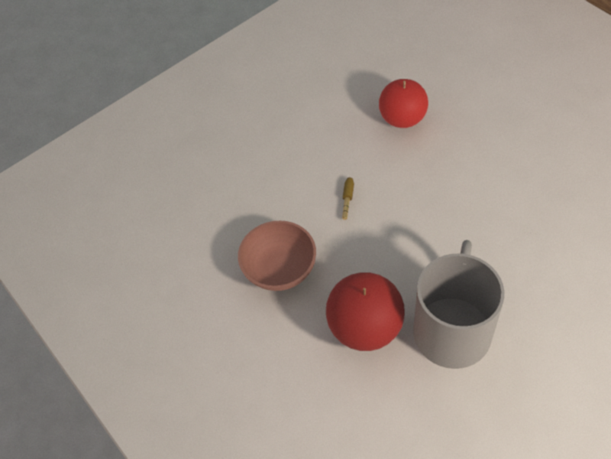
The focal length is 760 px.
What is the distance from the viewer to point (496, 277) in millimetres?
736

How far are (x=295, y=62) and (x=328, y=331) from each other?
0.408m

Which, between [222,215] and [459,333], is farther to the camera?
[222,215]

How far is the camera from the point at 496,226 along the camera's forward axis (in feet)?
2.870

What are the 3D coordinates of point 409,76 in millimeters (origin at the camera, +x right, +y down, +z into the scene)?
(139, -203, 1013)

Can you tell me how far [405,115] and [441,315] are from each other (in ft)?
0.844

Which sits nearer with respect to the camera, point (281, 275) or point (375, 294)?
point (375, 294)

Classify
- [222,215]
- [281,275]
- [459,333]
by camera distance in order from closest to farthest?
[459,333] < [281,275] < [222,215]

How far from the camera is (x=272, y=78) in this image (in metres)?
1.031

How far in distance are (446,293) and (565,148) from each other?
261mm

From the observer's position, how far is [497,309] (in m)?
0.715

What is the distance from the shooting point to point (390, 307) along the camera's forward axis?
2.477ft

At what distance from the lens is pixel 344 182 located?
3.038ft

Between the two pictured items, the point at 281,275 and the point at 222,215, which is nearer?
the point at 281,275

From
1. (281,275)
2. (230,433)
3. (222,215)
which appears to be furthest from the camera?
(222,215)

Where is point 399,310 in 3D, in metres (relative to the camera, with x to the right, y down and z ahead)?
(0.094, 0.082, 0.763)

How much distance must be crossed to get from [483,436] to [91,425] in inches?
44.25

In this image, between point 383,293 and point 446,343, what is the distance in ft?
0.256

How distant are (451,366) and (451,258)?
0.115 meters

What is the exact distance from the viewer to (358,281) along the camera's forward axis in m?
0.767

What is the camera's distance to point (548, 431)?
0.742 meters

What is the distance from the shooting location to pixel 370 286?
29.96 inches

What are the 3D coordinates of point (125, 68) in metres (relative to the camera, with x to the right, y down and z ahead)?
(-0.529, -0.472, 2.236)
